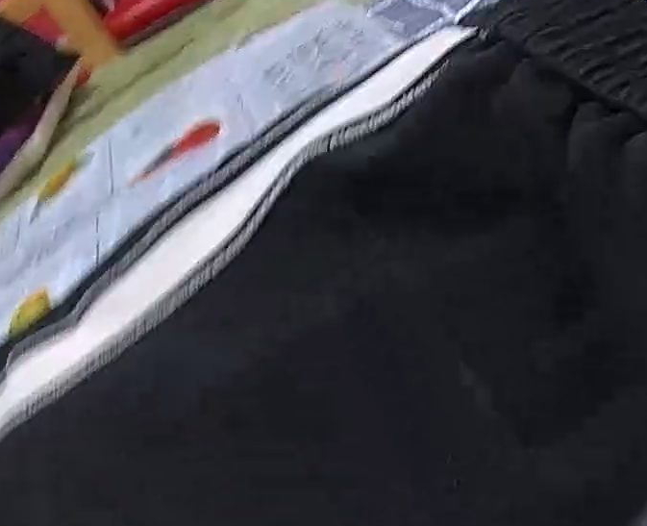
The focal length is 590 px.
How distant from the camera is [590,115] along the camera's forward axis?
14.5cm

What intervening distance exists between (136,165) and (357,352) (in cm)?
35.4

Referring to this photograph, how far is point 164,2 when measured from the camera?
1.626 meters

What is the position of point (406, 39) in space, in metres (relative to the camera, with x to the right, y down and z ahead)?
(0.047, -0.147, 0.363)

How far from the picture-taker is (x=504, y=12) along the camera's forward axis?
0.191 metres

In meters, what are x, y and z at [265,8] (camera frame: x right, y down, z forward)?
(-0.086, -0.349, 0.753)

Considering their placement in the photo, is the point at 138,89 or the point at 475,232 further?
the point at 138,89

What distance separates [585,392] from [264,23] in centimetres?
66.4

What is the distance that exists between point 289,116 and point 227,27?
0.580 metres

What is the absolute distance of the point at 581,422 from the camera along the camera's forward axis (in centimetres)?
11.6

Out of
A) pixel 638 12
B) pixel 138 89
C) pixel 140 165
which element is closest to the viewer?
pixel 638 12

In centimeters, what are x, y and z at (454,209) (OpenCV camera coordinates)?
(3.7, -1.6, 17.0)

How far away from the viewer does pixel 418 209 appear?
17.7 centimetres

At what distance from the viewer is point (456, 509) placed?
11.4 cm

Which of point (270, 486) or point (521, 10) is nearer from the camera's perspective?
point (270, 486)

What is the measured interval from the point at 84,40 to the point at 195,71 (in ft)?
1.889

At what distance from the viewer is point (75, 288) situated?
0.298 metres

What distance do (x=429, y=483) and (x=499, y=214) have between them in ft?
0.256

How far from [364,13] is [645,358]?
1.303 ft

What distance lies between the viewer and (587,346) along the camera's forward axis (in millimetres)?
127

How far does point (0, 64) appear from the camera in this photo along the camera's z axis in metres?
0.710

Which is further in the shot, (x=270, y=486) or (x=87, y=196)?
(x=87, y=196)

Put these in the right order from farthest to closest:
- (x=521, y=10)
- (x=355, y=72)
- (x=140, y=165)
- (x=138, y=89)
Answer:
1. (x=138, y=89)
2. (x=140, y=165)
3. (x=355, y=72)
4. (x=521, y=10)
